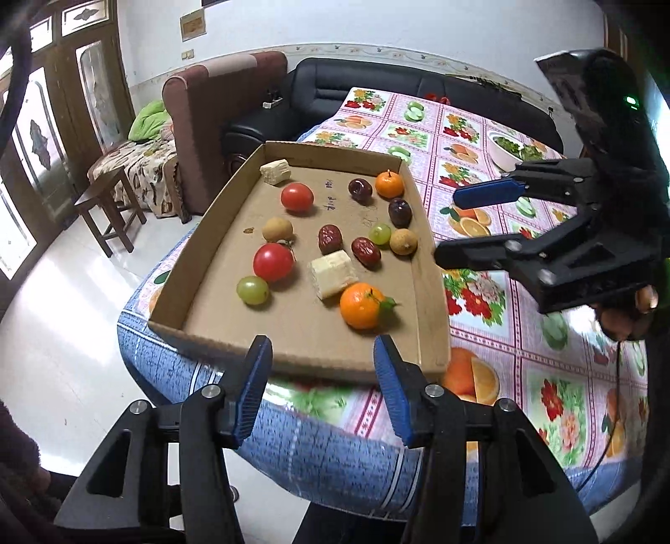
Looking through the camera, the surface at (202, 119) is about 1041 mm away.
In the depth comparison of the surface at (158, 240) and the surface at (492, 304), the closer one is the surface at (492, 304).
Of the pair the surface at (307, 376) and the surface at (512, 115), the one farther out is the surface at (512, 115).
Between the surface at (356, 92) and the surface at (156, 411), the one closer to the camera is the surface at (156, 411).
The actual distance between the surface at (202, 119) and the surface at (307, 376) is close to 1370 mm.
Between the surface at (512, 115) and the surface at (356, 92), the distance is 1277 mm.
